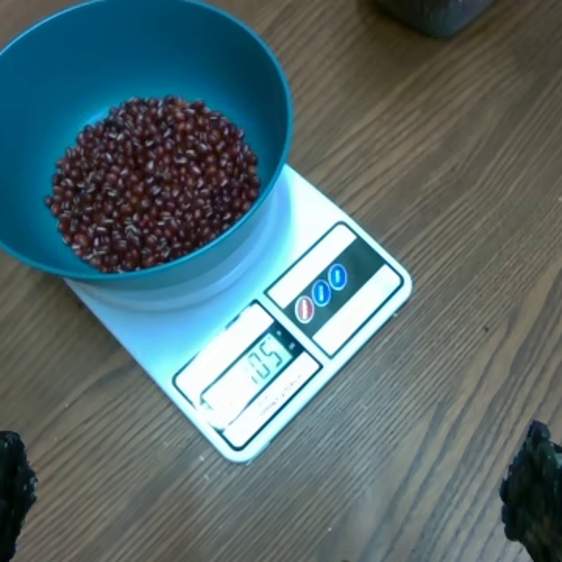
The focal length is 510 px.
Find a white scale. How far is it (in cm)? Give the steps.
Position in the image: (242, 336)
Edges: (153, 377), (330, 201)
Size in pixels = √((330 − 153)² + (377 − 201)²) = 250 px
Actual size ≈ 15.0 cm
Depth = focal length × actual size ÷ size in pixels = 510 × 15.0 ÷ 250 = 30.6 cm
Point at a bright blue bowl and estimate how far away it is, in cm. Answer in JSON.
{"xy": [117, 49], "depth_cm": 29.7}
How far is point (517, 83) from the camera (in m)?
0.38
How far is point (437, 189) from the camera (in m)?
0.34
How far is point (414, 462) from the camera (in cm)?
28.4
